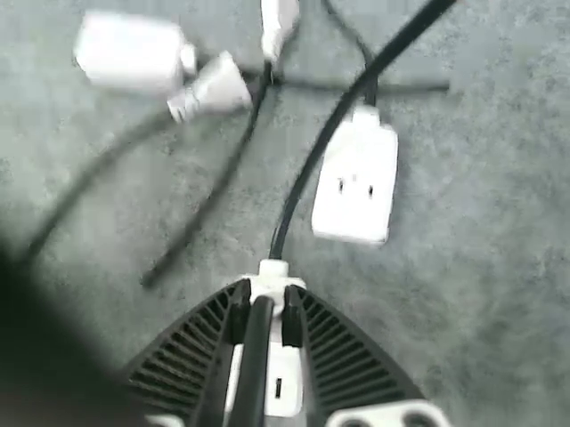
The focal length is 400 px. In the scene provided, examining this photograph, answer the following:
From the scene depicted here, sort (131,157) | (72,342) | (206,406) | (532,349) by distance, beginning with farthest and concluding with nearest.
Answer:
(131,157) > (72,342) > (532,349) > (206,406)

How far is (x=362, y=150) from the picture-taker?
0.166 m

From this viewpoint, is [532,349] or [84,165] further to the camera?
[84,165]

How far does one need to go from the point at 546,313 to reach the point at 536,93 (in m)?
0.101

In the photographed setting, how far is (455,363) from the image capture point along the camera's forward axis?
158 mm

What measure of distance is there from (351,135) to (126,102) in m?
0.123

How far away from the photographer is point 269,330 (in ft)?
0.331

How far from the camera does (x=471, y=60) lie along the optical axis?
0.649 feet

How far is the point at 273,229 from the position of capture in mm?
182

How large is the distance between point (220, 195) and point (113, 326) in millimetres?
75

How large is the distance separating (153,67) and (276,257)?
0.369ft

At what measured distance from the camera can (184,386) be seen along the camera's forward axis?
0.266 feet

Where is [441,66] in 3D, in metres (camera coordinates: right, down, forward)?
(0.073, -0.073, 0.199)

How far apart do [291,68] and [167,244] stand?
0.108 meters

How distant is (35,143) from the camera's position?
21.1cm

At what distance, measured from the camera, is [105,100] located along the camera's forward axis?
21.5cm

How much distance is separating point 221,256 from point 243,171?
42 mm

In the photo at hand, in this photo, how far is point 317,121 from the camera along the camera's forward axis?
0.646ft

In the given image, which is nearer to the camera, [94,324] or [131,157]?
[94,324]

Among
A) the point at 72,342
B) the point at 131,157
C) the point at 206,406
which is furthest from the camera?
the point at 131,157

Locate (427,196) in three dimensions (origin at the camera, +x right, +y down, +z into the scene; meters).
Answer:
(0.059, -0.008, 0.179)

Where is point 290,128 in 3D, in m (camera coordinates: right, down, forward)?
(-0.002, -0.042, 0.197)

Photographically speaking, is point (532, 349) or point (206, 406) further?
point (532, 349)
